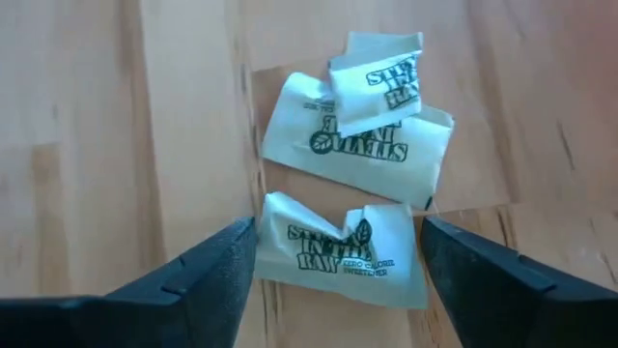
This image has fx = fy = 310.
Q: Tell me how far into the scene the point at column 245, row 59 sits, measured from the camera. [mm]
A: About 109 millimetres.
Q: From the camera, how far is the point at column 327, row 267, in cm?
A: Maybe 9.5 centimetres.
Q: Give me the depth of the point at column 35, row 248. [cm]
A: Looks like 11.7 centimetres.
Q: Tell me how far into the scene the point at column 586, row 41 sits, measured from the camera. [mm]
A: The camera is 97 millimetres from the point at column 586, row 41.
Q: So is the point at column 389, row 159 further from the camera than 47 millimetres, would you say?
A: yep
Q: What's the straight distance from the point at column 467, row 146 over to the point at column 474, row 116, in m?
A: About 0.010 metres apart.
